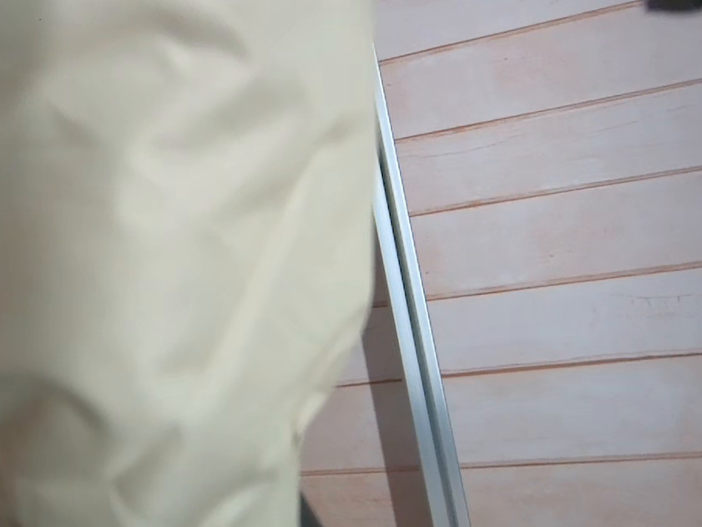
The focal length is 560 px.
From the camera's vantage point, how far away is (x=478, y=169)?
1.913 feet

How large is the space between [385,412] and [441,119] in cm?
26.6

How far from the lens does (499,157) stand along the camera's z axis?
22.93 inches

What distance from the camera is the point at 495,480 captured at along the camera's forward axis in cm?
59.0

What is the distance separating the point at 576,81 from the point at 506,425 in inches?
11.49

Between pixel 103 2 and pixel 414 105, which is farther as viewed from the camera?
pixel 414 105

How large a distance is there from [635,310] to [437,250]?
154 mm

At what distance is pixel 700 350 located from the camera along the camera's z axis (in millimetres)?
586

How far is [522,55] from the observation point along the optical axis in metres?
0.581

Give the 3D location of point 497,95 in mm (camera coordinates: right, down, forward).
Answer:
(129, -149, 581)

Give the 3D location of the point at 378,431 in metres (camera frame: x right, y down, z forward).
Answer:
(0.016, 0.144, 0.594)

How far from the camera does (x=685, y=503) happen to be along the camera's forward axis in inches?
23.20

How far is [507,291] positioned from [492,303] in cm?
1.7

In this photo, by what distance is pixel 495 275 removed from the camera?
1.921 ft

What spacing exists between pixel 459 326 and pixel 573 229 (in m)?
0.124

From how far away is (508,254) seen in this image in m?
0.585

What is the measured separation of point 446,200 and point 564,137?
10.9 cm

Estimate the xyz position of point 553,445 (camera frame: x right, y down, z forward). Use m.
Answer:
(0.156, 0.138, 0.588)

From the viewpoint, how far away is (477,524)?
0.590 metres

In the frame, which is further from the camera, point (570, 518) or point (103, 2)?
point (570, 518)

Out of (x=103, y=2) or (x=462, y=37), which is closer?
(x=103, y=2)
